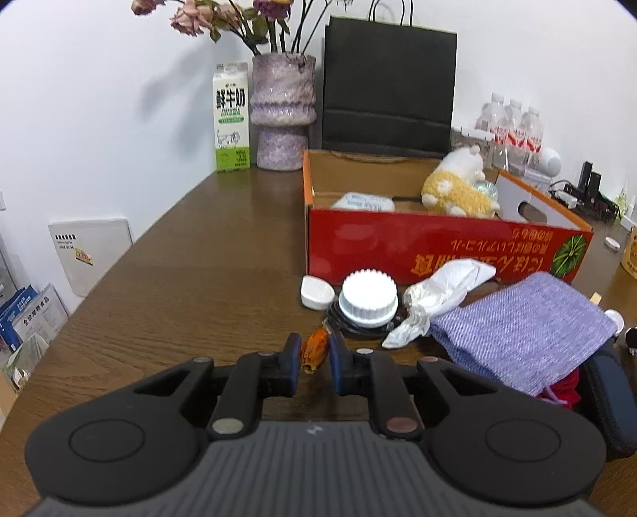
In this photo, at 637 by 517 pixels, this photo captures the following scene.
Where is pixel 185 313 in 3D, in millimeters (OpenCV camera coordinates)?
(-103, 37, 217)

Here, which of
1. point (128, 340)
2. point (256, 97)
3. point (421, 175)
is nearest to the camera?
point (128, 340)

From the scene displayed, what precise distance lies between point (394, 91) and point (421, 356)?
1.627ft

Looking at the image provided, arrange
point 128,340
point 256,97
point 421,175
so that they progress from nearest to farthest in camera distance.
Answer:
point 128,340
point 421,175
point 256,97

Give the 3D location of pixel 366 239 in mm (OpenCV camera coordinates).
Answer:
(38, -20, 222)

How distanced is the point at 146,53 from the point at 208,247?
63.4cm

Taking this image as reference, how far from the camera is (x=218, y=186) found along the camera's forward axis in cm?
49.2

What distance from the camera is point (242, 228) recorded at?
1.134 feet

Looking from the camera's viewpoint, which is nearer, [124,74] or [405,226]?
[405,226]

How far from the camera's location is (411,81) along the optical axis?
1.525ft

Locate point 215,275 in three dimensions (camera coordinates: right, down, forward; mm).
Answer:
(-93, 8, 262)

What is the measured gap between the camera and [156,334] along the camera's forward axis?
195mm

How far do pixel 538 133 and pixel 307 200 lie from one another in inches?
28.18

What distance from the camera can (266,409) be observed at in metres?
0.15

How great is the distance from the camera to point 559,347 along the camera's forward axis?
5.06 inches

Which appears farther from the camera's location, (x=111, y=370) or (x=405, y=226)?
(x=405, y=226)

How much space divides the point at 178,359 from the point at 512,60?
874mm

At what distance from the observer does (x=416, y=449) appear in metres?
0.05

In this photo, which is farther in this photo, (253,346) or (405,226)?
(405,226)

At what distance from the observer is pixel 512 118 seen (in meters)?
0.55

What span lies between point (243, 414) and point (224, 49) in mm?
729

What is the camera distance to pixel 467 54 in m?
0.50

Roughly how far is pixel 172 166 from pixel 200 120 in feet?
0.48
